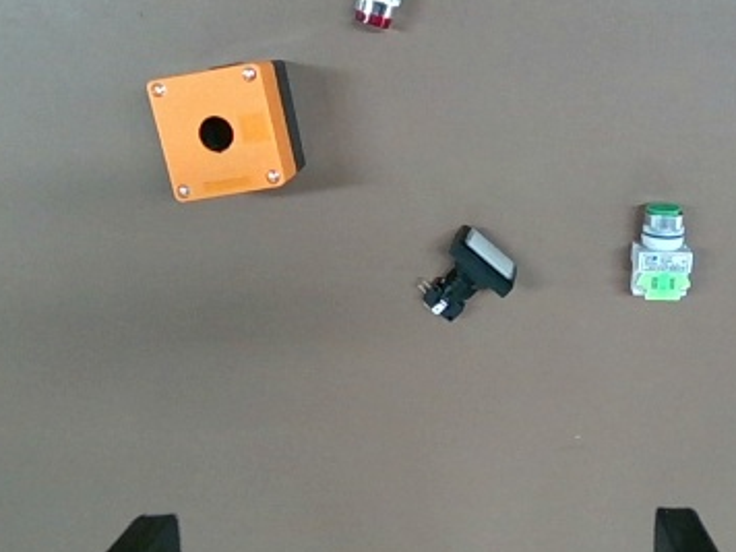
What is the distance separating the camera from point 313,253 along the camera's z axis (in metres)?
0.591

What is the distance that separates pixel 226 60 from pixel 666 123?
0.305 metres

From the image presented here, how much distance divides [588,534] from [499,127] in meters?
0.332

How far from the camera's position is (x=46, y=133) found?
0.590 m

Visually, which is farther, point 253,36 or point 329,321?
point 329,321

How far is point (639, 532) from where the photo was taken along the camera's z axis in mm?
627

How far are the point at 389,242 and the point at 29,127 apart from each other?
26.5cm

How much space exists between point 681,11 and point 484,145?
160 mm

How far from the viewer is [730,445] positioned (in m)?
0.593

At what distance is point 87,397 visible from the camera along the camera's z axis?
2.138 ft

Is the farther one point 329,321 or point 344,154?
point 329,321

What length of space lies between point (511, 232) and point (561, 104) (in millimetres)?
97

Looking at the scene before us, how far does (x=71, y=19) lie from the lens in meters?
0.562

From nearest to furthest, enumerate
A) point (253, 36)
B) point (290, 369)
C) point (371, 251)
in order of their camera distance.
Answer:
point (253, 36) < point (371, 251) < point (290, 369)

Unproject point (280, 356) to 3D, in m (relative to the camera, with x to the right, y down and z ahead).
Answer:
(-0.064, 0.060, 0.620)

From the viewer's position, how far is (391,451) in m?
0.633

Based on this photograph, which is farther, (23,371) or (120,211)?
(23,371)

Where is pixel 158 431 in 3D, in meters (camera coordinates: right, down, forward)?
(-0.159, 0.119, 0.653)

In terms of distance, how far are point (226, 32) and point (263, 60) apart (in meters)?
0.061

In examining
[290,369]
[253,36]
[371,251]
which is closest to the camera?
[253,36]

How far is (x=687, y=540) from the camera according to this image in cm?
13.0

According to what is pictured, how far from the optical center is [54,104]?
58.2 cm

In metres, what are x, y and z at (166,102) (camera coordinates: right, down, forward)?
(-0.122, -0.107, 0.505)
